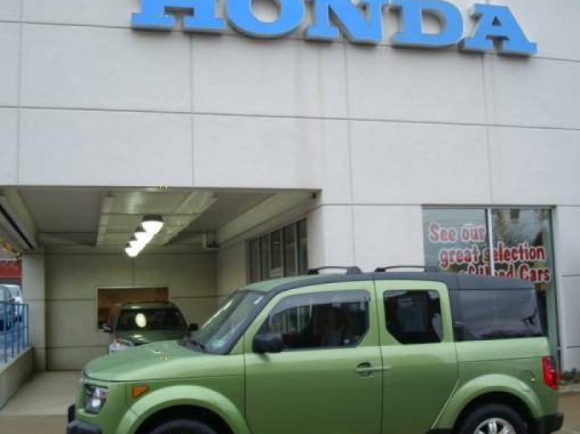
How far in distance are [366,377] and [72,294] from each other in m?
14.2

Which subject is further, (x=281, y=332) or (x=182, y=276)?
(x=182, y=276)

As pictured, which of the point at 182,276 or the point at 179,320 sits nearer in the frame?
the point at 179,320

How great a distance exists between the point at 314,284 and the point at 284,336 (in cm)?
58

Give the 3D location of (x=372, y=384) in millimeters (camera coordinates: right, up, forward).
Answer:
(731, -1488, 6139)

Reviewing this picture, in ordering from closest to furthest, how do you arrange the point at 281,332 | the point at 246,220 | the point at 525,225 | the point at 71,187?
the point at 281,332 → the point at 71,187 → the point at 525,225 → the point at 246,220

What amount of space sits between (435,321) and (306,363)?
1373 mm

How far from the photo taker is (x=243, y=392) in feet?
19.2

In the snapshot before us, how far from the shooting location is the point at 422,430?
6.27m

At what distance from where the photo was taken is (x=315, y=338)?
20.5 ft

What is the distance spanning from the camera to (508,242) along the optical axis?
1188 cm

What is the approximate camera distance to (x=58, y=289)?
18.7 metres

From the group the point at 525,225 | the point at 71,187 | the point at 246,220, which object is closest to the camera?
the point at 71,187

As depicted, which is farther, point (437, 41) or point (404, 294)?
point (437, 41)

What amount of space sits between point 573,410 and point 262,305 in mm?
5822

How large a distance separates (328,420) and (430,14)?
800 centimetres

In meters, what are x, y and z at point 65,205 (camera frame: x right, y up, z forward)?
(-4.00, 0.21, 12.42)

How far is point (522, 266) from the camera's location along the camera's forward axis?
11.9 m

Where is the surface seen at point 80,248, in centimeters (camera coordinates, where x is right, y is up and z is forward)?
(-570, -86, 1895)

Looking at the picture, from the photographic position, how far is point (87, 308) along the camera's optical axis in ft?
61.4

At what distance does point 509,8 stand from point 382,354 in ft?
27.0

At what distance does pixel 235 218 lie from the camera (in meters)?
15.3

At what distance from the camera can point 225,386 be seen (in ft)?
19.1
